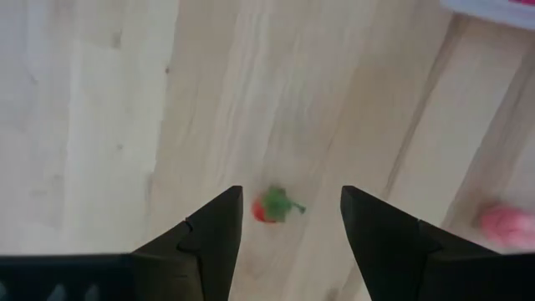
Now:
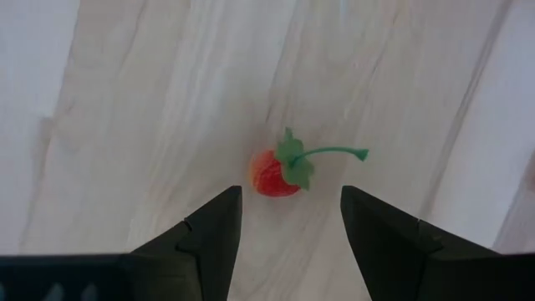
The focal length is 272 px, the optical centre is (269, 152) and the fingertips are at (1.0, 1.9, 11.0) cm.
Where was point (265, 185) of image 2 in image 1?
[262, 215]
